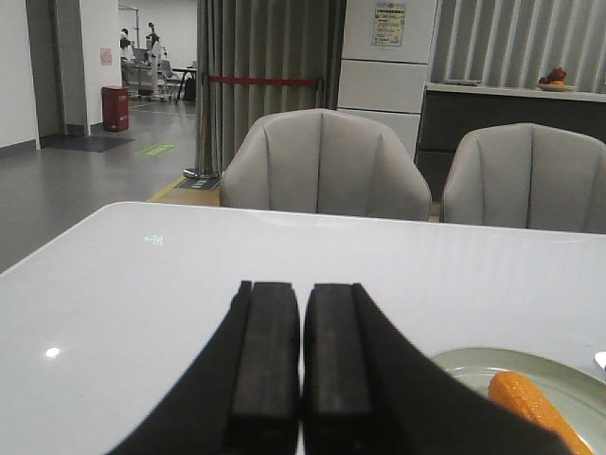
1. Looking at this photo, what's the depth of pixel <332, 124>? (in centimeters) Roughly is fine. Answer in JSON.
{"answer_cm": 115}
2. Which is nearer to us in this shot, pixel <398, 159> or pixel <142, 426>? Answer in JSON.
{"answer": "pixel <142, 426>"}
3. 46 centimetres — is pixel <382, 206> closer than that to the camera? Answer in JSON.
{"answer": false}
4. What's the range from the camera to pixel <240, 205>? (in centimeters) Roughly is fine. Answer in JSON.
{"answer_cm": 103}
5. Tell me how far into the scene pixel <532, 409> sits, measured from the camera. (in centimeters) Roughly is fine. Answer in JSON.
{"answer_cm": 34}
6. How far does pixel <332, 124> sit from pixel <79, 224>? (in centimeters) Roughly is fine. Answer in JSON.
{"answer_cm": 64}
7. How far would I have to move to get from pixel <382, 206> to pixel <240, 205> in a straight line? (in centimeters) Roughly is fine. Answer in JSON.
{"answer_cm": 33}
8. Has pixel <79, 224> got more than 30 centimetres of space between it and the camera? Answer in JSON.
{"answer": true}
